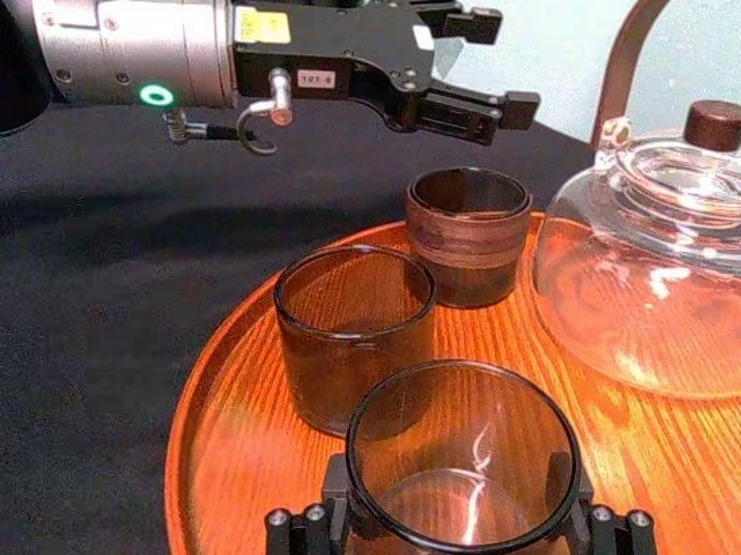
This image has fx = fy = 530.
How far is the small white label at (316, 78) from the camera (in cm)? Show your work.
Physical size: about 1.9 cm
Edges: (296, 78), (336, 78)
Size in pixels = 336 - 296 = 40 px
Depth = focal length * physical size / size in pixels = 530 * 1.9 / 40 = 25.2 cm
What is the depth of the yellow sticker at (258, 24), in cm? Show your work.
Physical size: about 2.5 cm
Edges: (236, 24), (288, 25)
Size in pixels = sqrt((288 - 236)^2 + (25 - 24)^2) = 52 px
Depth = focal length * physical size / size in pixels = 530 * 2.5 / 52 = 25.5 cm
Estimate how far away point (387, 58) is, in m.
0.27
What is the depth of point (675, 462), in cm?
22.6
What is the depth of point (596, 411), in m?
0.25
